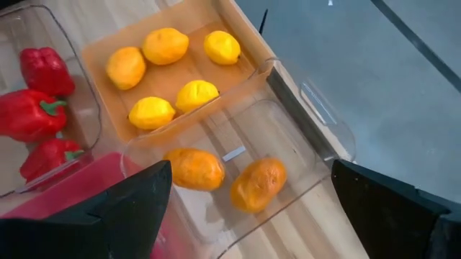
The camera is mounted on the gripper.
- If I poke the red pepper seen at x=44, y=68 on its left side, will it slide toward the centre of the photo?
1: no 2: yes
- 2
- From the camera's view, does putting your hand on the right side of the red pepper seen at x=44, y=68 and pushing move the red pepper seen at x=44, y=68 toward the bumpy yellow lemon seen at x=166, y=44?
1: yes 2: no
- 2
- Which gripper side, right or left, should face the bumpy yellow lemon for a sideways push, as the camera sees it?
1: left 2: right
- 1
